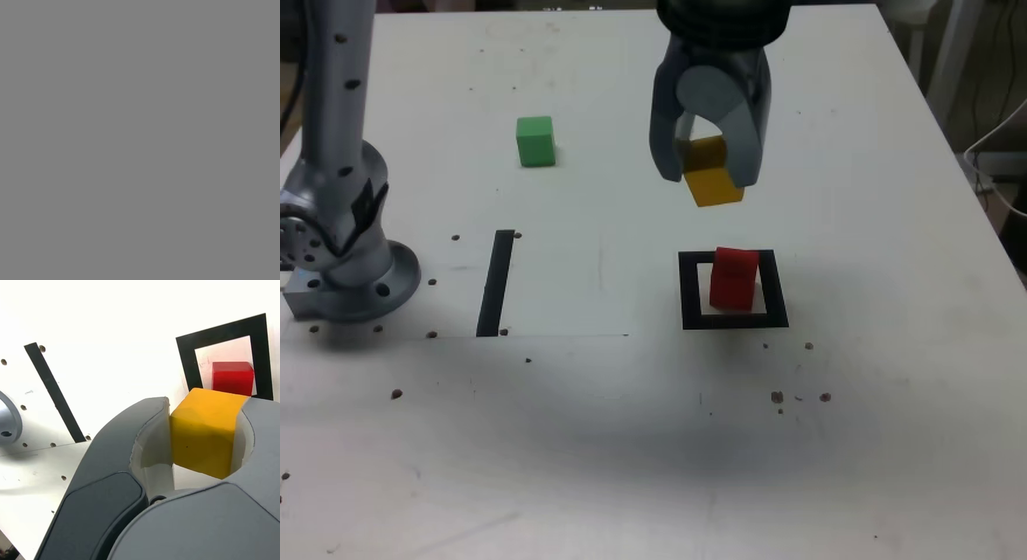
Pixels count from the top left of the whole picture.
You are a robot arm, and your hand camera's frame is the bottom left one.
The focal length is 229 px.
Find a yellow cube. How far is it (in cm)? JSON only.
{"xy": [206, 432], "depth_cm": 11.4}
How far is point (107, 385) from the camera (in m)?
0.297
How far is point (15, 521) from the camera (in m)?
0.468
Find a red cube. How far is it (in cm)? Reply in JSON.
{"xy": [232, 378], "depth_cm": 23.1}
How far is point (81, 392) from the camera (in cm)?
30.7
